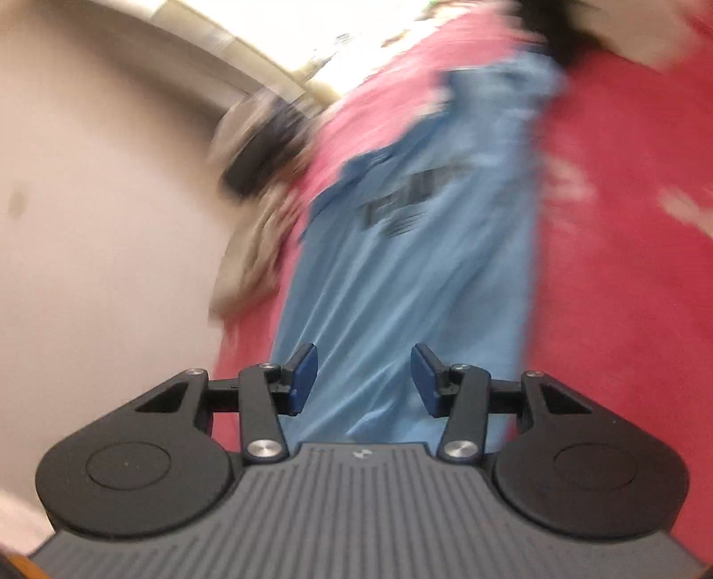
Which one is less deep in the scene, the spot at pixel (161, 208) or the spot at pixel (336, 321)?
The spot at pixel (336, 321).
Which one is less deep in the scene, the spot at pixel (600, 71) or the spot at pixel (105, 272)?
The spot at pixel (600, 71).
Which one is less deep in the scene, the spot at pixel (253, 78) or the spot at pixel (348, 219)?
The spot at pixel (348, 219).
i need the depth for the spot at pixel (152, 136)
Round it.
About 135 cm.
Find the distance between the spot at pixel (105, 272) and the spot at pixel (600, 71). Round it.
About 154 cm.
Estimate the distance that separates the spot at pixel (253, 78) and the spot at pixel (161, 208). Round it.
About 89 cm.
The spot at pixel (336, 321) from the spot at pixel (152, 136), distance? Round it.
About 168 cm.
